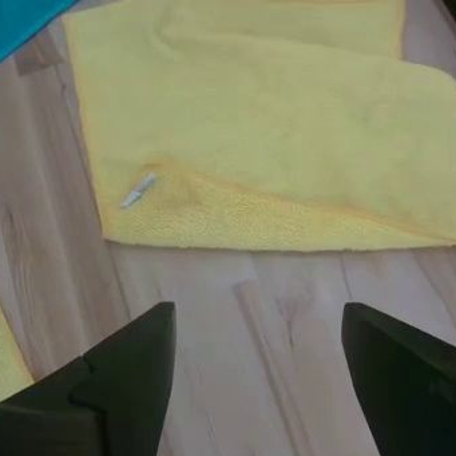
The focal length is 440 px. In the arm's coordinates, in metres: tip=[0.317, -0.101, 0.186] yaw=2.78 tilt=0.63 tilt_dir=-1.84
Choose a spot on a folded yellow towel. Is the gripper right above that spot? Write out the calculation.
Folded yellow towel: pixel (284, 134)
Spot straight below the gripper: (254, 348)
Error right in the picture ≈ 0.026 m
Error up in the picture ≈ 0.162 m
Picture right, in the arm's axes = (cos(yaw), sin(yaw)) = (cos(2.78), sin(2.78)) = (-0.935, 0.354)
Picture up, in the arm's axes = (-sin(yaw), cos(yaw)) = (-0.354, -0.935)
Move = error right × picture right + error up × picture up = 0.026 × (-0.935, 0.354) + 0.162 × (-0.354, -0.935) = (-0.082, -0.142) m
New position = tip + move = (0.317, -0.101) + (-0.082, -0.142) = (0.235, -0.243) m
Length of the move = √((-0.082)² + (-0.142)²) = 0.164 m
Lined up (within 0.02 m)? 0.164 ≥ 0.02, so no
